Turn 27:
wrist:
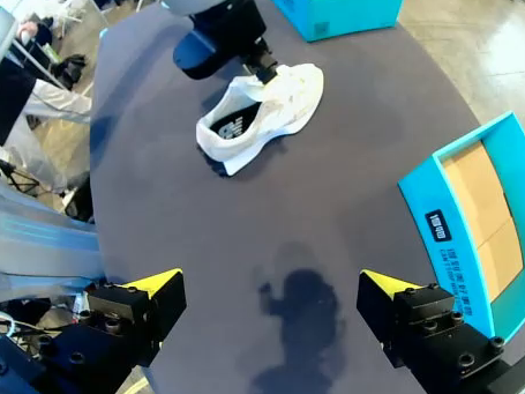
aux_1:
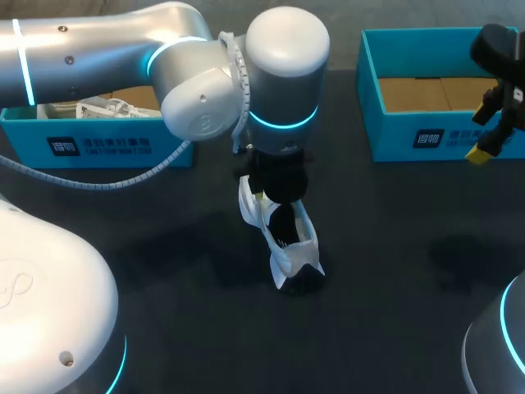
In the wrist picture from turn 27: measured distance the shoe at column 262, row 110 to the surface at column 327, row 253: 10.5 inches
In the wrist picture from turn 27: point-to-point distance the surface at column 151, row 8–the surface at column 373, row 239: 42.4 inches
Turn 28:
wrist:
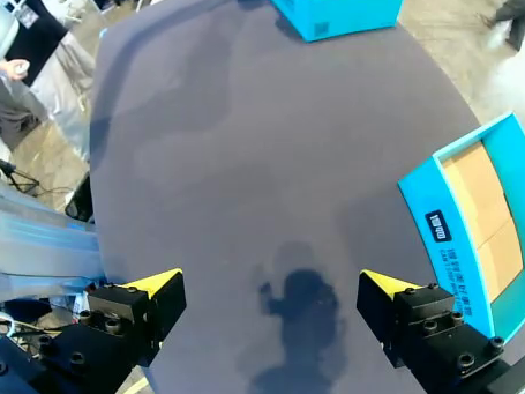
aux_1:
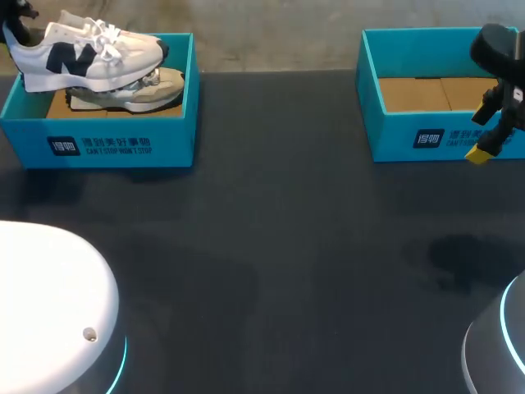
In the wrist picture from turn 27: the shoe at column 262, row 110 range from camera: 14.7 inches
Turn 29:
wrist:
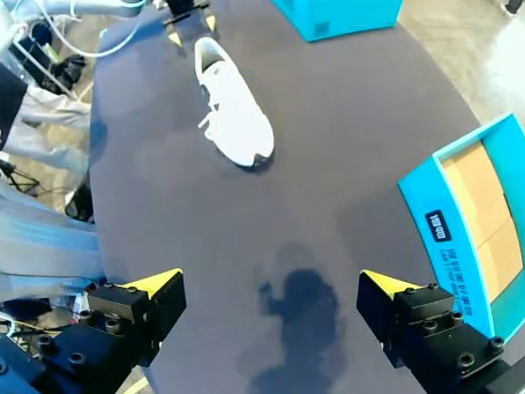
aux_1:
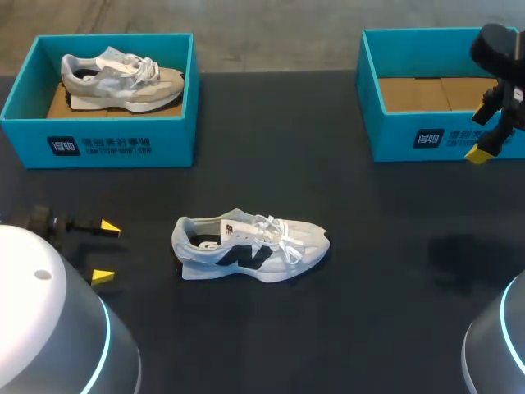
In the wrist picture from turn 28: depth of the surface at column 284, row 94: 19.3 inches
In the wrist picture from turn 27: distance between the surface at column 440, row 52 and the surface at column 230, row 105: 81.4 inches
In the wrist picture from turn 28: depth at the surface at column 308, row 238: 16.5 inches
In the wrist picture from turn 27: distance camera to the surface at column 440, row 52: 53.0 inches
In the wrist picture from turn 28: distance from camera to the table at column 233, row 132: 19.0 inches
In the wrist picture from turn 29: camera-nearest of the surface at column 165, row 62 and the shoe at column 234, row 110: The shoe at column 234, row 110
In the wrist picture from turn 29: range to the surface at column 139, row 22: 25.7 inches
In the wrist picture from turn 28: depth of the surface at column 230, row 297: 16.2 inches
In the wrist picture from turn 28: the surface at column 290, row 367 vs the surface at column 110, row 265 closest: The surface at column 290, row 367
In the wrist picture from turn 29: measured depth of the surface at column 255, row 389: 14.2 inches
